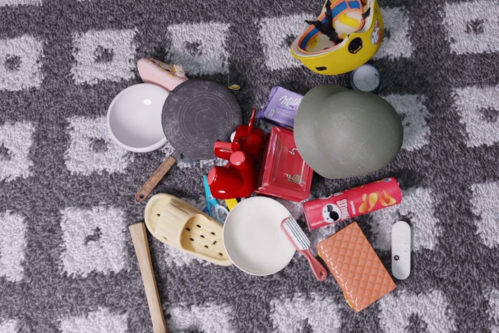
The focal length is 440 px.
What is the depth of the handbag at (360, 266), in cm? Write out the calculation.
Opposite edges: (333, 234), (375, 301)
True size across the line of sight ~ 18.3 cm
Size in pixels = sqrt((375 - 333)**2 + (301 - 234)**2) = 79 px
Depth = focal length * true size / size in pixels = 440 * 18.3 / 79 = 101.9 cm
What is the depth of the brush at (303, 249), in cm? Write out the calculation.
Opposite edges: (284, 218), (325, 279)
True size across the line of sight ~ 17.2 cm
Size in pixels = sqrt((325 - 284)**2 + (279 - 218)**2) = 73 px
Depth = focal length * true size / size in pixels = 440 * 17.2 / 73 = 103.7 cm
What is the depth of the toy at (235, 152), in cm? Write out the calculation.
Opposite edges: (253, 108), (239, 197)
True size across the line of sight ~ 21.0 cm
Size in pixels = sqrt((253 - 239)**2 + (197 - 108)**2) = 90 px
Depth = focal length * true size / size in pixels = 440 * 21.0 / 90 = 102.7 cm
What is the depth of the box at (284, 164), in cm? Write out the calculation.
Opposite edges: (291, 131), (278, 197)
True size across the line of sight ~ 16.5 cm
Size in pixels = sqrt((291 - 278)**2 + (197 - 131)**2) = 67 px
Depth = focal length * true size / size in pixels = 440 * 16.5 / 67 = 108.4 cm
